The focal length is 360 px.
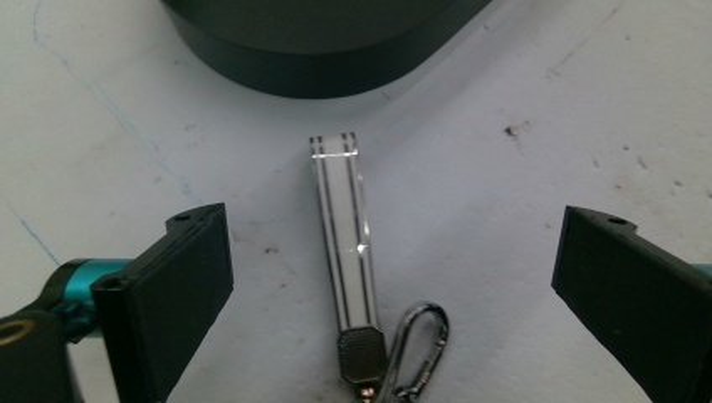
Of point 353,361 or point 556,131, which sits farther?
point 556,131

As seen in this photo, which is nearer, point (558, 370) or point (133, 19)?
point (558, 370)

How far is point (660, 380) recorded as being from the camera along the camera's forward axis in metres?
0.068

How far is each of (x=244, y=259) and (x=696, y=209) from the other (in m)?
0.188

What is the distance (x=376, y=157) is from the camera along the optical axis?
0.510ft

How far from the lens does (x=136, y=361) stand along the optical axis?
6.2 centimetres

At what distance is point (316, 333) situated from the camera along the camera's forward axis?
133 mm

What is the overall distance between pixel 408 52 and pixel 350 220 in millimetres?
76

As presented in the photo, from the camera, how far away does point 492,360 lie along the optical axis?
0.433 feet

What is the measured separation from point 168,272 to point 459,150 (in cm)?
12.5

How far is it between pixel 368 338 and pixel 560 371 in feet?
0.236

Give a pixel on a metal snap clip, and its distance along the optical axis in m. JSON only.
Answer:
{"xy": [420, 345], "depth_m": 0.133}

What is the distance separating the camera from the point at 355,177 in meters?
0.148

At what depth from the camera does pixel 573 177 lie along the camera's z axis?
0.155 m

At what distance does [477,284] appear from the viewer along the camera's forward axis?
0.460 ft

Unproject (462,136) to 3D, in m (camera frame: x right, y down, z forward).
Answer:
(0.047, -0.028, 0.159)

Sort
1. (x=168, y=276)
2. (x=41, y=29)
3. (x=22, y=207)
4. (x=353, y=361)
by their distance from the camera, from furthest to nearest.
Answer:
(x=41, y=29)
(x=22, y=207)
(x=353, y=361)
(x=168, y=276)

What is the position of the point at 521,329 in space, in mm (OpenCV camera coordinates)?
(62, 49, 135)
